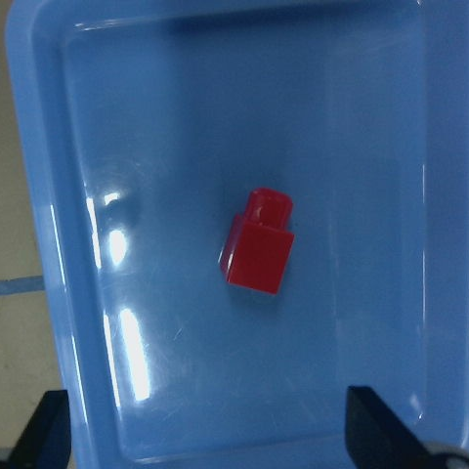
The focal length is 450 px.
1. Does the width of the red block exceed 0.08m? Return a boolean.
False
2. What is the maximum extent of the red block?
0.058m.
